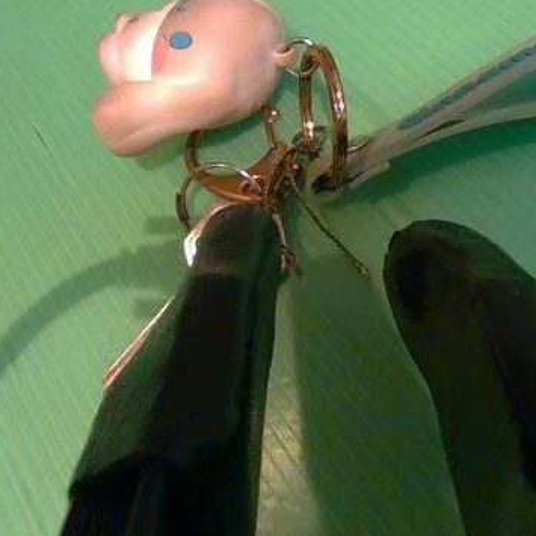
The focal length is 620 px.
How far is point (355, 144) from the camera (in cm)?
12.0
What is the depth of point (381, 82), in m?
0.13
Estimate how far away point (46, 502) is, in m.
0.12
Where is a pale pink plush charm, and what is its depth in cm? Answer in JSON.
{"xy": [190, 65], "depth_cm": 11.4}
